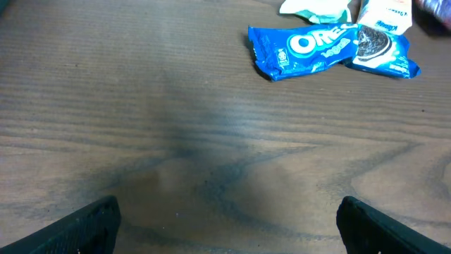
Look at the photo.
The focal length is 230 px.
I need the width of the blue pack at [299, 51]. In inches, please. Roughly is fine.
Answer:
~2in
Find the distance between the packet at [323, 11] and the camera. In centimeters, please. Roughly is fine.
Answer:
~25cm
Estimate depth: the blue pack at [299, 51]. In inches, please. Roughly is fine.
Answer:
~9in
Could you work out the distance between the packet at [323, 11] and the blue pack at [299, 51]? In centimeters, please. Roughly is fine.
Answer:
~8cm
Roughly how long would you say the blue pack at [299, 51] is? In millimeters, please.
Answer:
~104mm
